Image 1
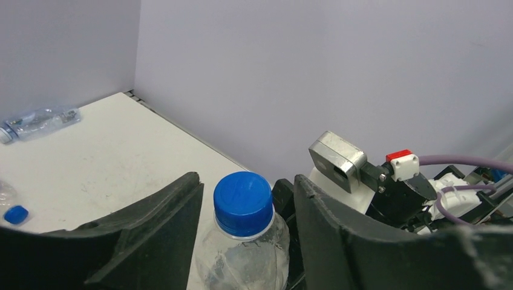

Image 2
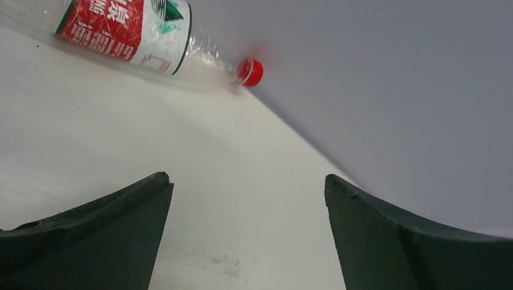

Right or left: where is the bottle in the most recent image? Left.
